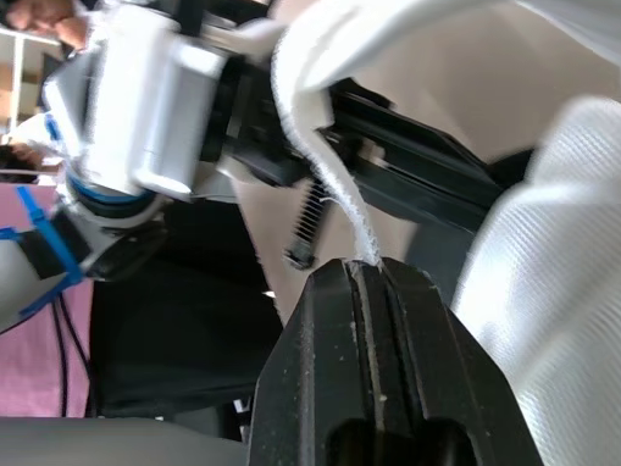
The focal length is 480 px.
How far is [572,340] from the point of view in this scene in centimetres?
9.2

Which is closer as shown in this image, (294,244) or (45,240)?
(294,244)

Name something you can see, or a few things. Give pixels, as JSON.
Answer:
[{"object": "white strap", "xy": [303, 109]}]

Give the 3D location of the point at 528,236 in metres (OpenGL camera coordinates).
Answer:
(0.051, -0.001, -0.111)

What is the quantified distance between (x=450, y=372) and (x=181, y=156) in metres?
0.09

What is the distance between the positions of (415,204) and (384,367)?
9.3 centimetres

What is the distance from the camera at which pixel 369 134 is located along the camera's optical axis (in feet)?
0.52

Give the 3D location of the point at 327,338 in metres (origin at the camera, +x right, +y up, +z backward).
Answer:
(0.002, -0.014, -0.064)

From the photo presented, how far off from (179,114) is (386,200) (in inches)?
2.77

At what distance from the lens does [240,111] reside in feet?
0.51

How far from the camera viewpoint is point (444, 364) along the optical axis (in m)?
0.06

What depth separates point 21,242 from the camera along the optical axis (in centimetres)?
31.4

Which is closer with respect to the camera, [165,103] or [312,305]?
[312,305]

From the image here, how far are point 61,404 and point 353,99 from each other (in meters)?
0.66

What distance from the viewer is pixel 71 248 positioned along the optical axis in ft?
1.07

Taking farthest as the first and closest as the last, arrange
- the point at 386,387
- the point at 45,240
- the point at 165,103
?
the point at 45,240 > the point at 165,103 > the point at 386,387

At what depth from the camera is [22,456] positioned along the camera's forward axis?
24.1cm

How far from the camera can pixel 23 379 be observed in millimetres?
637
